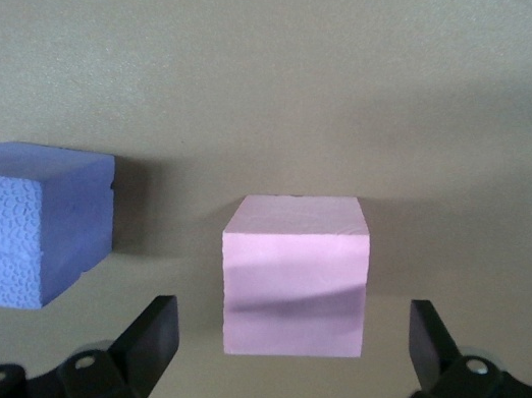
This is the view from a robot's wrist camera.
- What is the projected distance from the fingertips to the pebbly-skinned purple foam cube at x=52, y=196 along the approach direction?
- 8 mm
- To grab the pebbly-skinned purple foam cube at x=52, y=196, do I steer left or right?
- left
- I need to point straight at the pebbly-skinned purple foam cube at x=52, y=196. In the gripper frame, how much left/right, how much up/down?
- 104 mm left, 50 mm up
